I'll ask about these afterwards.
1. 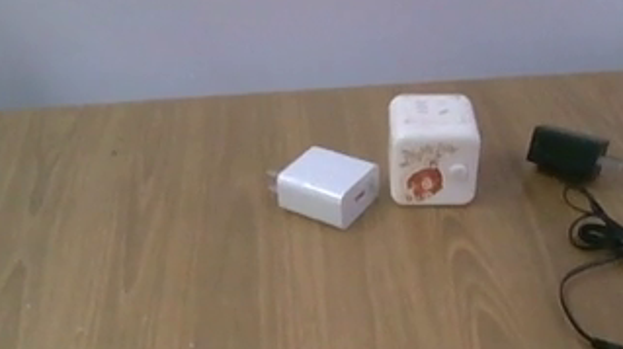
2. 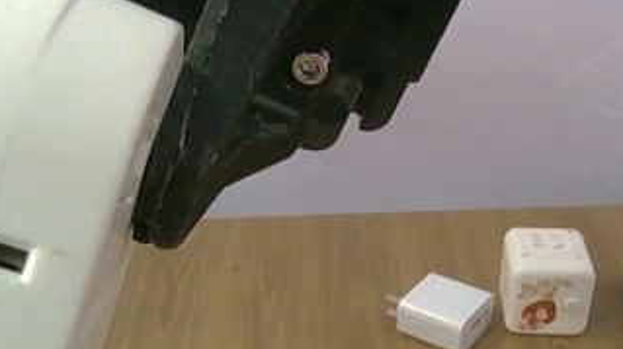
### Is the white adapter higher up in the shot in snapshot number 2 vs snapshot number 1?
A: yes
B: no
B

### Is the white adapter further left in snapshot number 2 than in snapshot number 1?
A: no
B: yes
A

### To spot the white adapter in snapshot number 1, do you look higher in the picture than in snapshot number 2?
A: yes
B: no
A

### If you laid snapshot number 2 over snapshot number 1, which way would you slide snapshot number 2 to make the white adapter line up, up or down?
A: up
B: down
A

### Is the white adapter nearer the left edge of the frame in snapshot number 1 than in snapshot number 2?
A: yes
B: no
A

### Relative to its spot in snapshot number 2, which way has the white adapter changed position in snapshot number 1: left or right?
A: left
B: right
A

